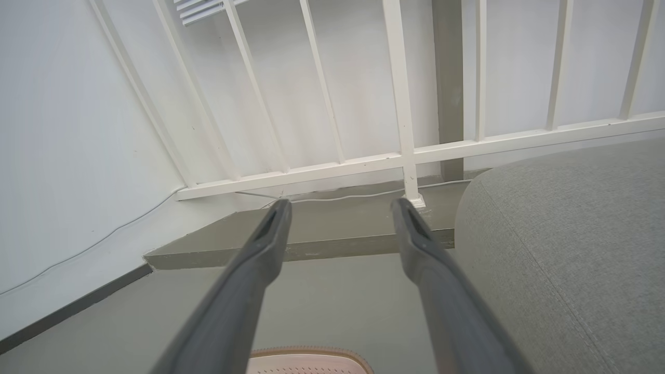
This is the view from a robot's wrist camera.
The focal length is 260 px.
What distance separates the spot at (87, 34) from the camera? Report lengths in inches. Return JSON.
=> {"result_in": 27.1}
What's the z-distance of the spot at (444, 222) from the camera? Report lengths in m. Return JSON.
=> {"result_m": 0.707}
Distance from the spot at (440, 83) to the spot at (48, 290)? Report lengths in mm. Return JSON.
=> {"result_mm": 1446}
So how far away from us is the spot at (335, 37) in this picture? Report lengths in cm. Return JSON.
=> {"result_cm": 83.6}
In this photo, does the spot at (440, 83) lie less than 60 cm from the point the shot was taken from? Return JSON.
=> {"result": false}
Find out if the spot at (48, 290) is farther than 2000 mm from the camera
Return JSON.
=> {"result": false}
